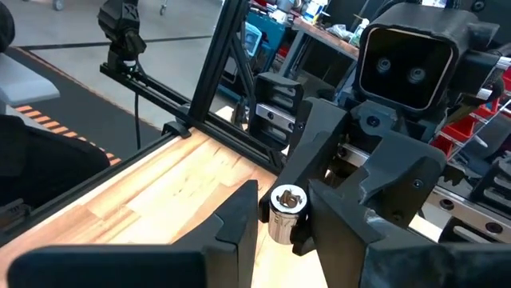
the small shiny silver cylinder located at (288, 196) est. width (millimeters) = 12
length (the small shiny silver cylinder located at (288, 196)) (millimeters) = 24
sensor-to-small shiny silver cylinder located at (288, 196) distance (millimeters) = 104
